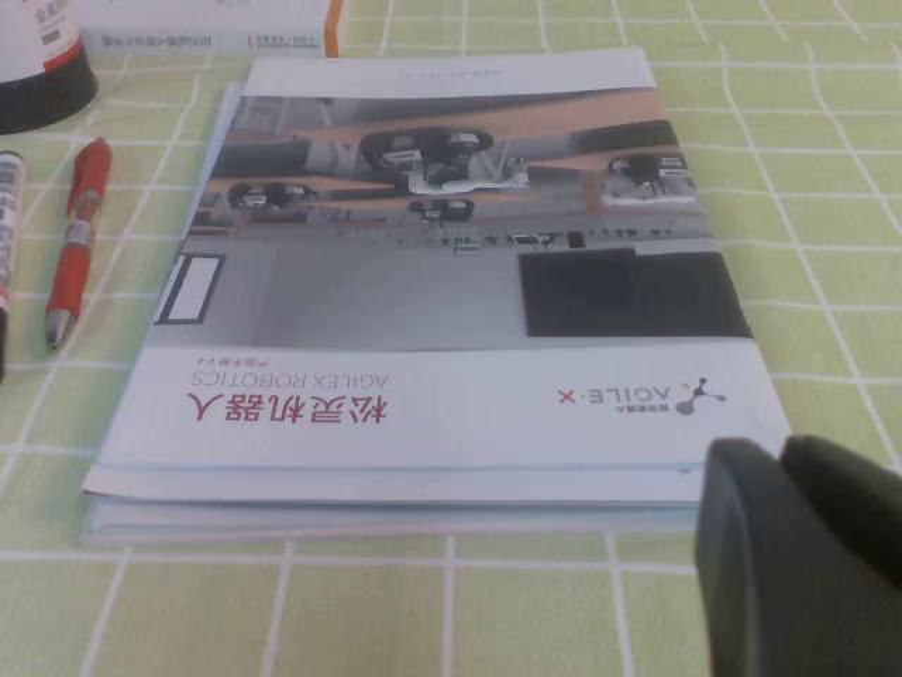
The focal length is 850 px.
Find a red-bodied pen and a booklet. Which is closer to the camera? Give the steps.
Red-bodied pen: at (95, 158), depth ≈ 39.5 cm
Booklet: at (448, 295), depth ≈ 31.7 cm
Comparison: 31.7 < 39.5
Closer: booklet
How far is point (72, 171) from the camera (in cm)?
40.6
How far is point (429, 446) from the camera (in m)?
0.267
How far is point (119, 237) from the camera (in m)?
0.367
